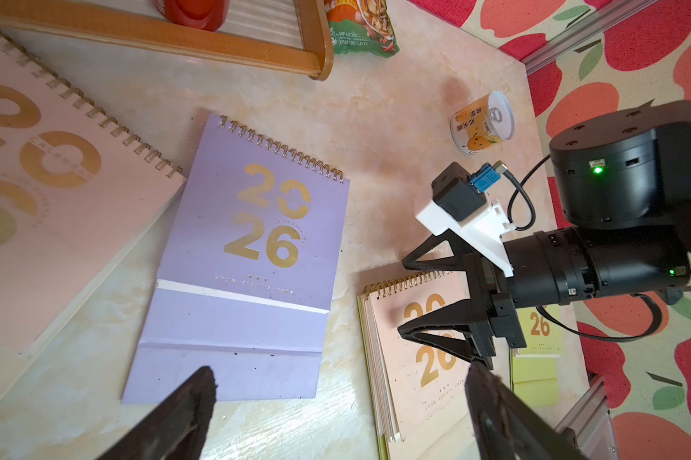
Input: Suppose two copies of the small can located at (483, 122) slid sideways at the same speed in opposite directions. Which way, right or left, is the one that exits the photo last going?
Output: Left.
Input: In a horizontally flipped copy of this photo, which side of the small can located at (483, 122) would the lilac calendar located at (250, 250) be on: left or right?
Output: Right.
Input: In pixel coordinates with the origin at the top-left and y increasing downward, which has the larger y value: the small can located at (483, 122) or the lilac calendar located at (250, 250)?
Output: The lilac calendar.
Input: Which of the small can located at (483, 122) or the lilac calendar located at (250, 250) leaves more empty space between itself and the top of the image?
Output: The lilac calendar.
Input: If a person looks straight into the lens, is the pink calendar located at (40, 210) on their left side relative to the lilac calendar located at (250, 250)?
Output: No.
